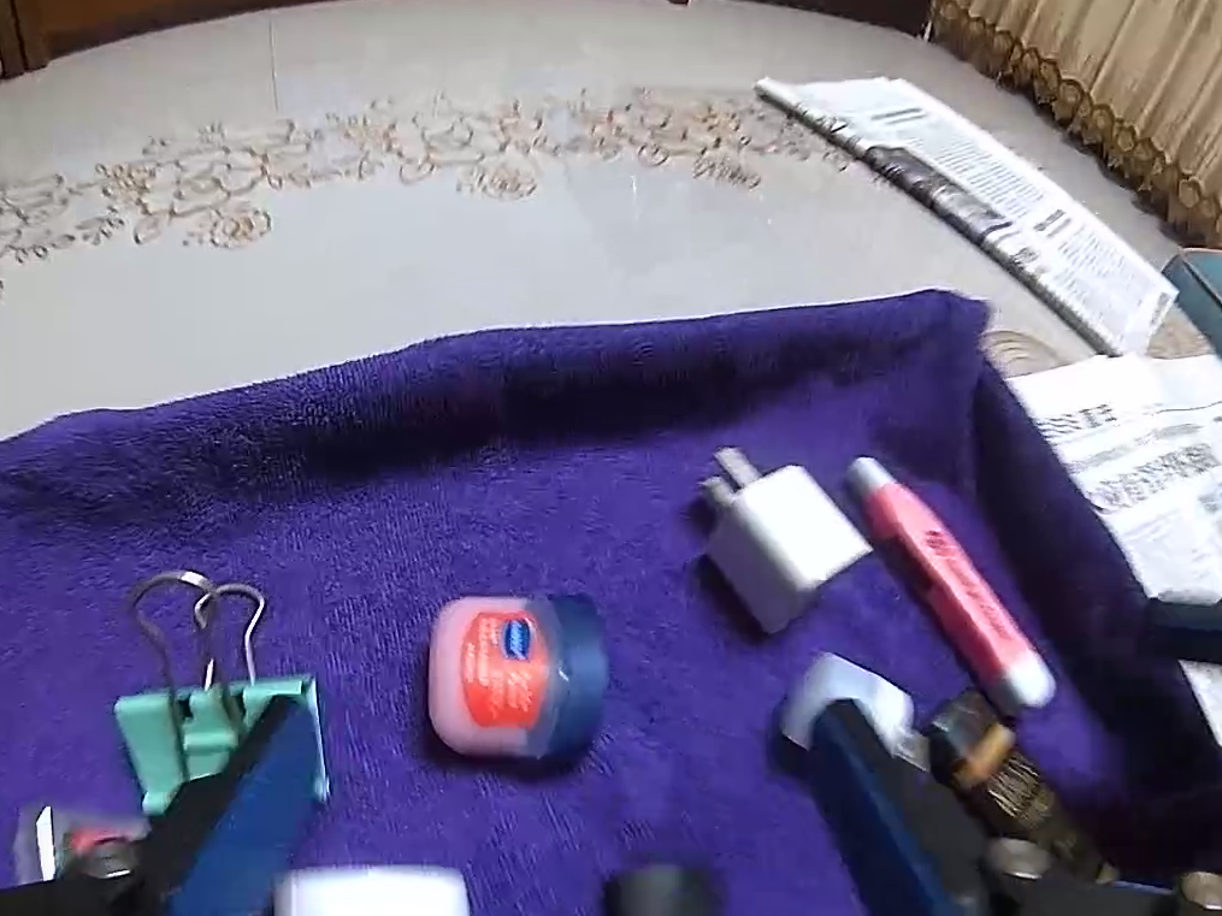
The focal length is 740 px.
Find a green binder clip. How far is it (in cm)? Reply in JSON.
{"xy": [177, 731], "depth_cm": 12.8}
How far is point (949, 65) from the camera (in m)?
1.93
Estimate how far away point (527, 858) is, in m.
0.14
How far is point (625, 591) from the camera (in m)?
0.18
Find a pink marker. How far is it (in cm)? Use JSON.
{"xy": [980, 628], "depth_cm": 17.5}
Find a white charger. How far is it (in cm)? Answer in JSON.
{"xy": [779, 541], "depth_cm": 16.3}
